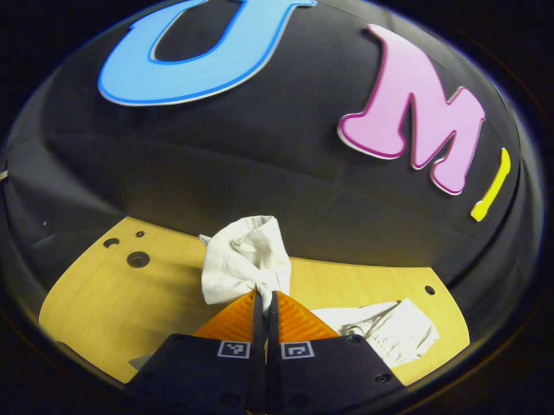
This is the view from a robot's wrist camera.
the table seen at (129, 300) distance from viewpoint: 21 cm
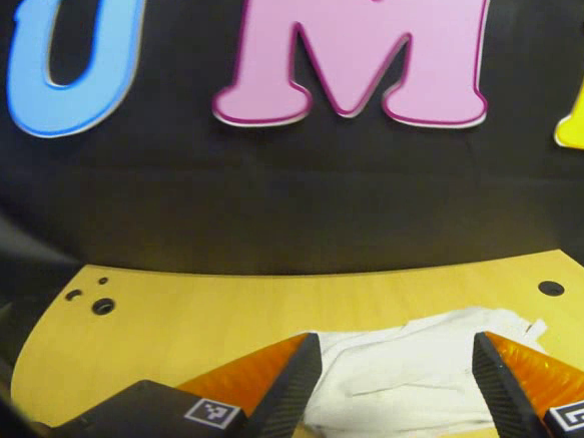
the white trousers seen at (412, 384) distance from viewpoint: 33 cm
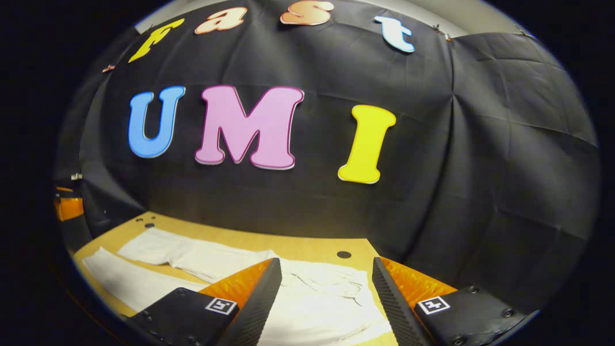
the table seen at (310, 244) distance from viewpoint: 67 cm
